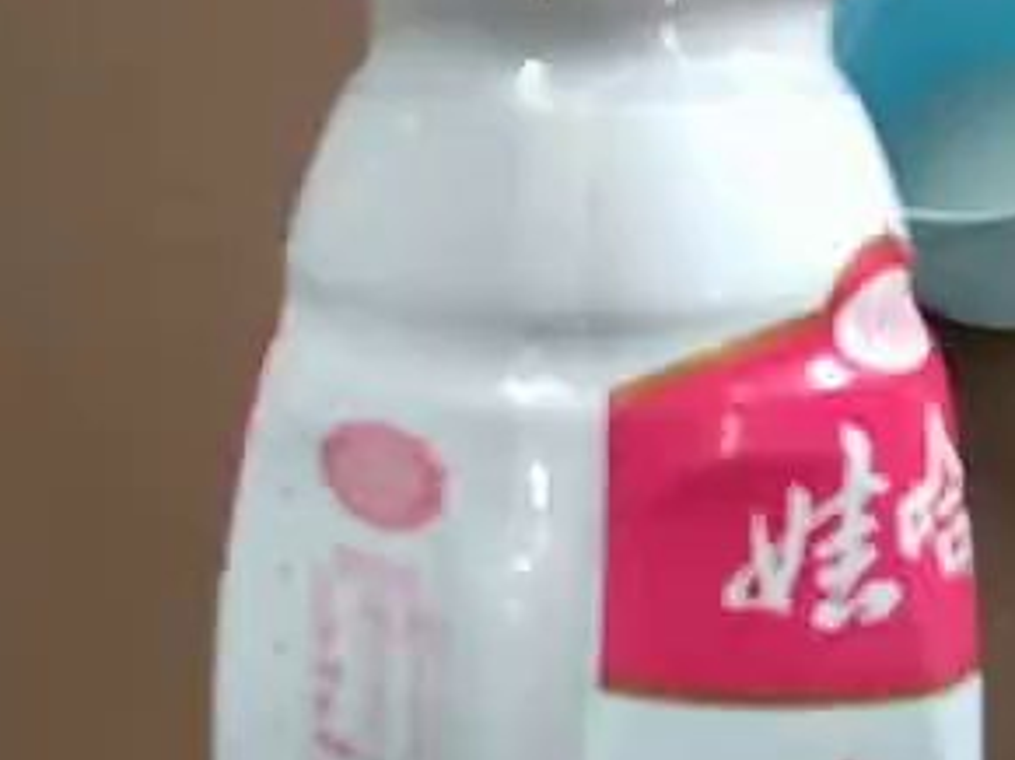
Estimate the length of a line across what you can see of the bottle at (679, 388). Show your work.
Actual size ≈ 4.9 cm
Endpoints: (260, 388), (950, 388)
Size in pixels = 950 − 260 = 690 px
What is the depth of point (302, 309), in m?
0.10
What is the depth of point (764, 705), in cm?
8.6
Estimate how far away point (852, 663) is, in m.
0.09
